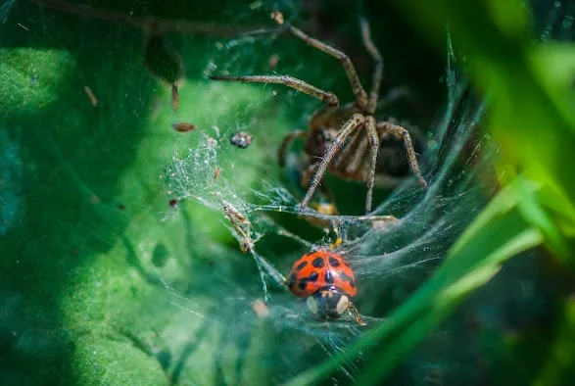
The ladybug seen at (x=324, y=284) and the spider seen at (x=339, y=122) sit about 1.9 centimeters from each other.
